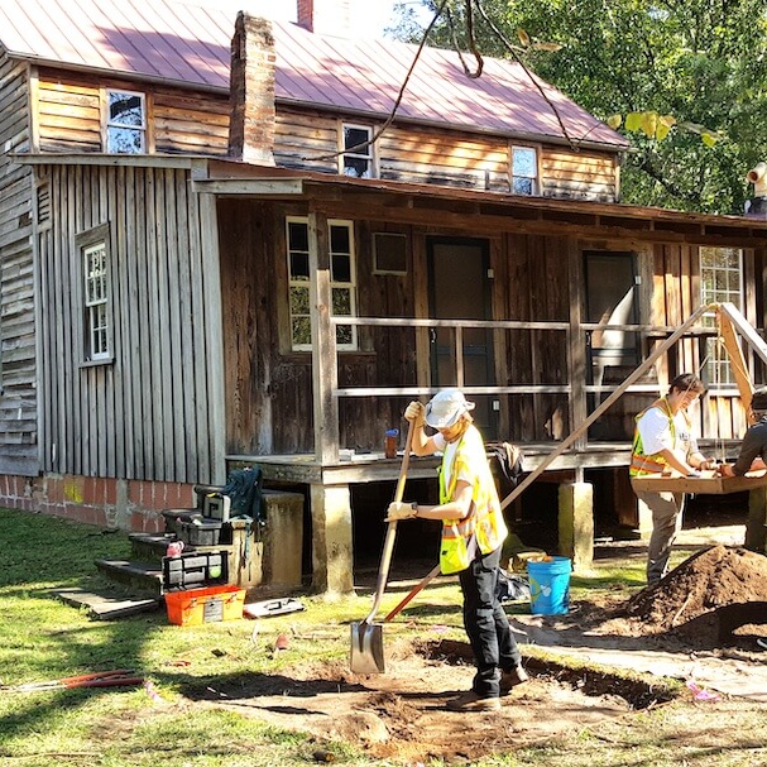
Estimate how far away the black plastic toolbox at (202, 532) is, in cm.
913.3
